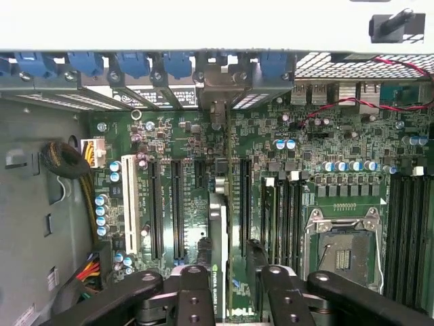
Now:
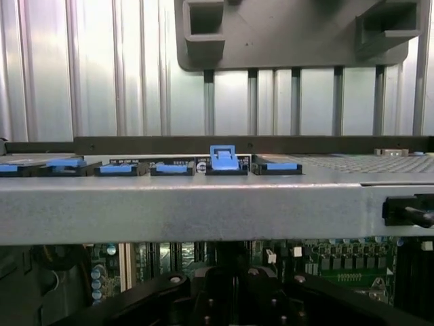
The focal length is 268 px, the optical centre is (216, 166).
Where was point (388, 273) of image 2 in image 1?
[381, 203]
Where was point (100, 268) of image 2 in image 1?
[104, 197]
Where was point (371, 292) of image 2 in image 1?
[366, 220]
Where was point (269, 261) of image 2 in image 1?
[267, 187]
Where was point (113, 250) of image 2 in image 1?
[116, 177]
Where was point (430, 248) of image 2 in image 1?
[421, 173]
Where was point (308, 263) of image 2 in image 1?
[305, 193]
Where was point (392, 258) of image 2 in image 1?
[385, 188]
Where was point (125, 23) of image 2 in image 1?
out of view
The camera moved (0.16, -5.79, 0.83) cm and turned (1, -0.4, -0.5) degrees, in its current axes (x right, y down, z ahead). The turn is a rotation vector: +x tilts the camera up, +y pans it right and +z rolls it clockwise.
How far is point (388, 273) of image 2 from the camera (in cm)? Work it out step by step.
Same point in image 1: (381, 203)
Lens distortion: small
Without the rotation = (381, 203) rotated by (-1, 0.4, 0.5) degrees = (384, 209)
Shift in y = 209 - 273 = -64 px
Pixels from centre = 209 - 166 = 43 px
Depth = (focal length * move down - pixels from centre * move ahead) / shift = (268 * (-5.79) - 43 * 0.83) / (-64) = (-1551.72 - 35.69) / (-64) = -1587.41 / (-64) = 24.8 cm
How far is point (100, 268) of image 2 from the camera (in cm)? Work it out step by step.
Same point in image 1: (104, 197)
Lens distortion: small
Without the rotation = (104, 197) rotated by (-1, 0.4, 0.5) degrees = (106, 201)
Shift in y = 201 - 268 = -67 px
Pixels from centre = 201 - 166 = 35 px
Depth = (focal length * move down - pixels from centre * move ahead) / shift = (268 * (-5.79) - 35 * 0.83) / (-67) = (-1551.72 - 29.05) / (-67) = -1580.77 / (-67) = 23.6 cm
